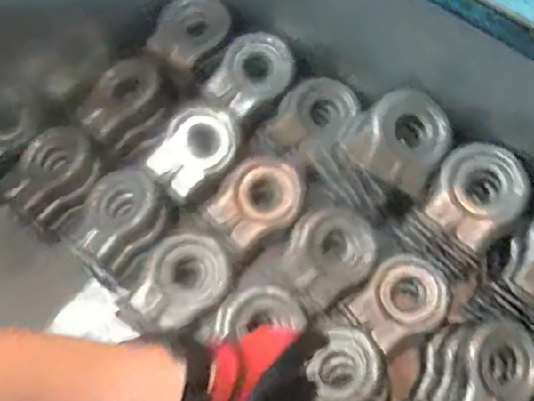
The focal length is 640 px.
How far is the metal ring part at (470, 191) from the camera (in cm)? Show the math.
Endpoints: (510, 151), (448, 233)
Actual span ≈ 11.5 cm
Apparent span = √((510 - 448)² + (233 - 151)²) = 103 px
Distance from the camera = focal length · actual span / apparent span = 640 · 11.5 / 103 = 71.5 cm
